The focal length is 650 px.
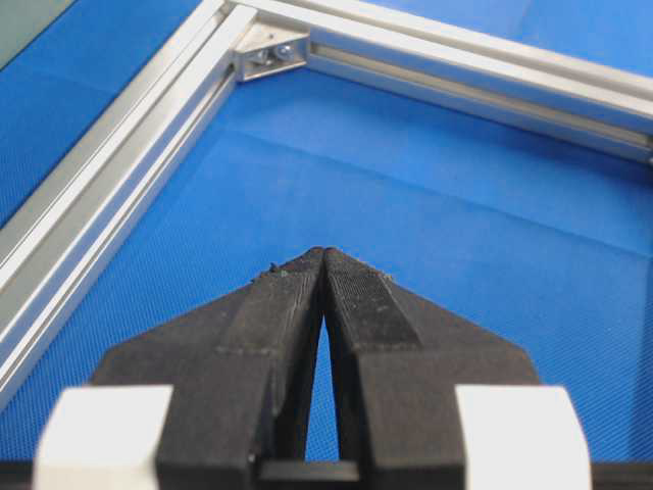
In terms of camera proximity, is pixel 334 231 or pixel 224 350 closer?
pixel 224 350

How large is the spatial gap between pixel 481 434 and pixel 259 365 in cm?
2.5

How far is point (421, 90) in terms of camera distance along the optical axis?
12.83 inches

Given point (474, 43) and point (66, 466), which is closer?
point (66, 466)

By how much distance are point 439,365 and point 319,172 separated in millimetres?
232

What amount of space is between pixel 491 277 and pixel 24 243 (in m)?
0.183

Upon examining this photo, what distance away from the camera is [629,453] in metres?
0.224

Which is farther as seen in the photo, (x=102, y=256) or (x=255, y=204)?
(x=255, y=204)

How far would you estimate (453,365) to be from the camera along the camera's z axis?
73 mm

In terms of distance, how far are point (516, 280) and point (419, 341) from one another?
0.199 m

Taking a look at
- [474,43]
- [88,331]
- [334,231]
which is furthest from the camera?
[474,43]

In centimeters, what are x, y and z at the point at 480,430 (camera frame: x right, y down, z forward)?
(1.6, 1.9, 6.5)

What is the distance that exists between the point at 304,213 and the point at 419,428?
0.729 feet

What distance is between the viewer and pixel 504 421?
0.215 feet

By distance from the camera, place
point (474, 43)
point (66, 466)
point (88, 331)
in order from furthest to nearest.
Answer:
1. point (474, 43)
2. point (88, 331)
3. point (66, 466)

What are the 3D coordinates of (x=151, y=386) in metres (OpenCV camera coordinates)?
(-0.018, 0.016, 0.070)

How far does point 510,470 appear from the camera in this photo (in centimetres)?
6.1

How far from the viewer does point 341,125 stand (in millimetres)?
321

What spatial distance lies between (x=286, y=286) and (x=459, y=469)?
0.057 meters

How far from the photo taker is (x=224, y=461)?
0.061 metres

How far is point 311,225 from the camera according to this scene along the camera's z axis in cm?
28.1

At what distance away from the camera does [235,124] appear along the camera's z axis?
12.54 inches

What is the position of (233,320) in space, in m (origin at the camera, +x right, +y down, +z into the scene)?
(-0.012, 0.011, 0.092)
